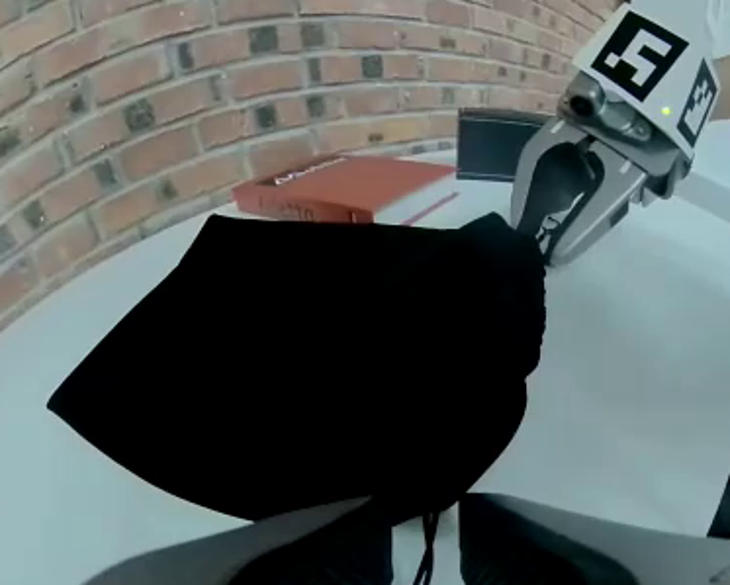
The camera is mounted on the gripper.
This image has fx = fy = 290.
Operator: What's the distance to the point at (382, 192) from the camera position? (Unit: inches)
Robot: 11.8 in
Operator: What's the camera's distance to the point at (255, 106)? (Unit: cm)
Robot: 43.4 cm
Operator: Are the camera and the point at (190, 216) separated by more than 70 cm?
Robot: no
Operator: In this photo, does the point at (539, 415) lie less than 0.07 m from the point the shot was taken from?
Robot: no
